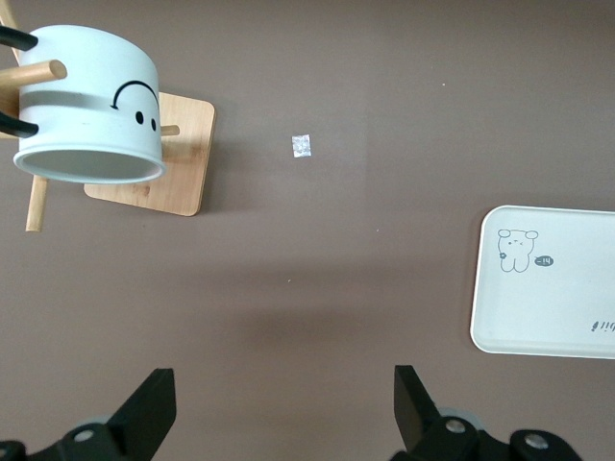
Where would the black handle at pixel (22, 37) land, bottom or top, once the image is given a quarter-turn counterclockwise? bottom
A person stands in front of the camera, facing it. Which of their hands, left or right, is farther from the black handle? left
